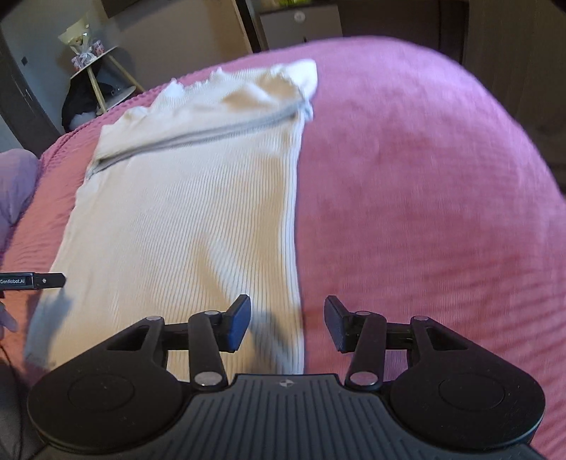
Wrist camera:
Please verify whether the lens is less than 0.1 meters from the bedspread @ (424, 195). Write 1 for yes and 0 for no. 0
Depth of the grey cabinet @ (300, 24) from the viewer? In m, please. 0.972 meters
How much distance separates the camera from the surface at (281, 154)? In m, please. 0.253 meters
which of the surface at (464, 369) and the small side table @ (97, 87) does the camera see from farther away the small side table @ (97, 87)
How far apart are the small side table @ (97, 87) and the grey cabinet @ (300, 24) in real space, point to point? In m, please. 1.445 meters
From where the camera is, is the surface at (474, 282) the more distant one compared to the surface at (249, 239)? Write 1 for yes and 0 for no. 0
